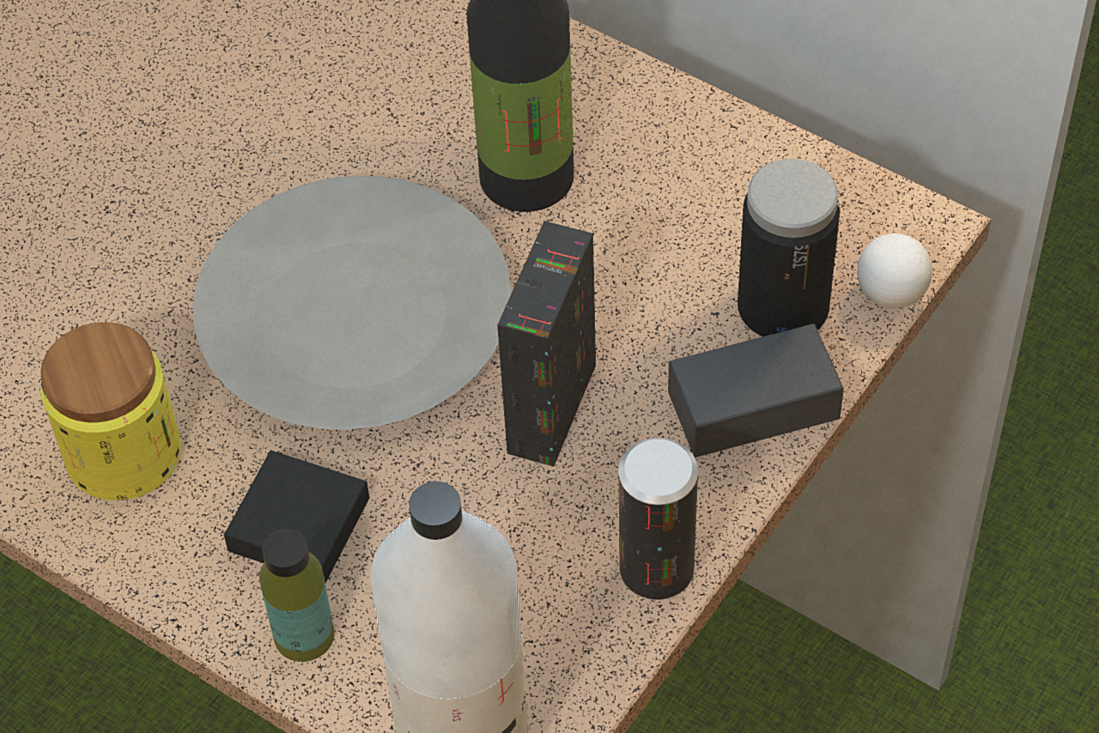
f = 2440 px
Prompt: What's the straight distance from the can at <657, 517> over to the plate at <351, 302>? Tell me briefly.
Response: Looks like 0.4 m.

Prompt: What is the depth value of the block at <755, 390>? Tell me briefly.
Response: Its depth is about 1.8 m.

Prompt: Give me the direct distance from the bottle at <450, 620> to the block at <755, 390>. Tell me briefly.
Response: 0.4 m

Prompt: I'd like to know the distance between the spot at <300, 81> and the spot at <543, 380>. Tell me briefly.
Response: 0.4 m or so.

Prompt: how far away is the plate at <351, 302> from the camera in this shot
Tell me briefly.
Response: Around 1.9 m.

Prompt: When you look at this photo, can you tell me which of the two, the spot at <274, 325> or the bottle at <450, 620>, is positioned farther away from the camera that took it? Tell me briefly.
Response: I'd go with the spot at <274, 325>.

